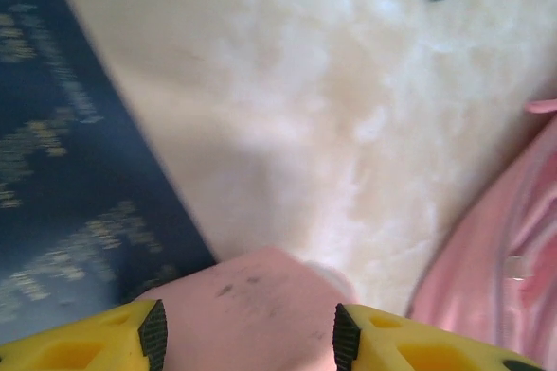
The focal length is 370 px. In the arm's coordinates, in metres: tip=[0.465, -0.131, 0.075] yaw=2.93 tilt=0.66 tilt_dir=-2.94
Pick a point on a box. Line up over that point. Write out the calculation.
Box: at (36, 172)
Spot straight below the gripper: (174, 259)
Offset right in the image ≈ -0.040 m
Offset up in the image ≈ 0.035 m
Image right, in the arm's axes = (cos(yaw), sin(yaw)) = (cos(2.93), sin(2.93)) = (-0.978, 0.210)
Image up, in the arm's axes = (-sin(yaw), cos(yaw)) = (-0.210, -0.978)
Move = offset right × image right + offset up × image up = -0.040 × (-0.978, 0.210) + 0.035 × (-0.210, -0.978) = (0.032, -0.043) m
New position = tip + move = (0.465, -0.131) + (0.032, -0.043) = (0.497, -0.174) m
Distance to move = √(0.032² + (-0.043)²) = 0.054 m
Lined up before the move (within 0.02 m)? 0.054 ≥ 0.02, so no
